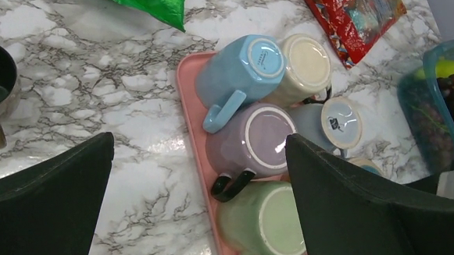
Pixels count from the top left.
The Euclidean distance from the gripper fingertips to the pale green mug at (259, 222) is 19.5 cm.
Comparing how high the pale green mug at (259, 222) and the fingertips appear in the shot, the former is lower.
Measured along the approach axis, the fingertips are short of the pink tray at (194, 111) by 16.9 cm.
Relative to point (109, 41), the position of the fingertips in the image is lower.
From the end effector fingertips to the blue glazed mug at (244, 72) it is 18.9 cm.
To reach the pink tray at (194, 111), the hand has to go left.
